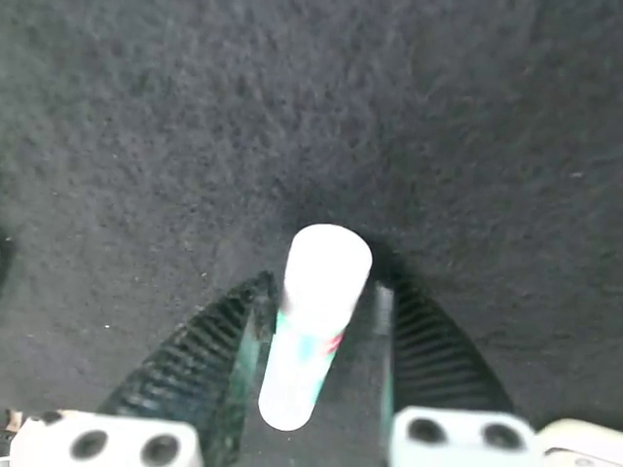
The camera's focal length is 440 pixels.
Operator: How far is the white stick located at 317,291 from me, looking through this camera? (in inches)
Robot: ~4.6in.
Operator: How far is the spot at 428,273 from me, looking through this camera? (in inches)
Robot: ~4.8in.
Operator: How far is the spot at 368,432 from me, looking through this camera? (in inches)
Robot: ~7.1in.
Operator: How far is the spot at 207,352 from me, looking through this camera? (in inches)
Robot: ~3.9in.
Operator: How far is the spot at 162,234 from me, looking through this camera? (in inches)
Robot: ~5.3in.
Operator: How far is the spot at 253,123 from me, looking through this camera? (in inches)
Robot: ~4.1in.
